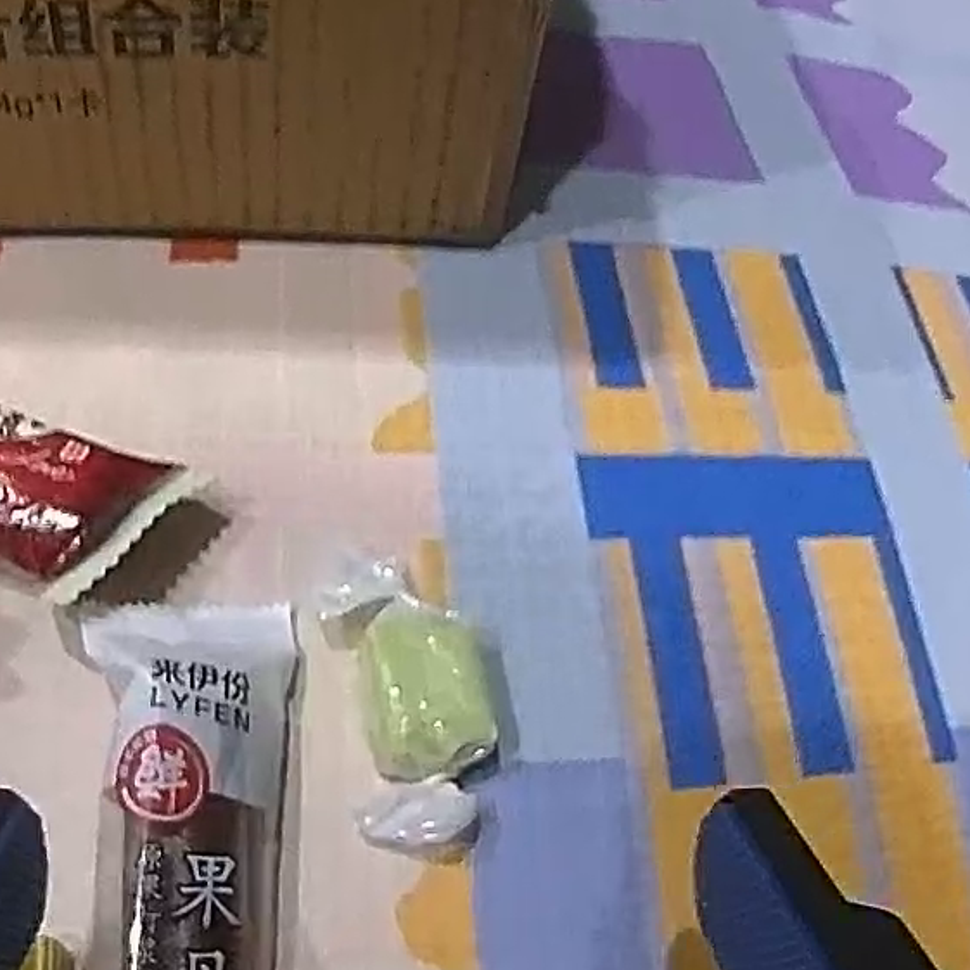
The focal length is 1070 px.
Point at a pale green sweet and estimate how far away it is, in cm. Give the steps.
Location: (426, 673)
Edge pixels: (416, 602), (438, 777)
Apparent size = √((438 − 416)² + (777 − 602)²) = 176 px
Actual size ≈ 2.7 cm
Depth = focal length × actual size / apparent size = 1070 × 2.7 / 176 = 16.4 cm
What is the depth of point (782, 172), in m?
0.243
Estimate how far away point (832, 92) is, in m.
0.266
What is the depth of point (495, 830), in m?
0.154
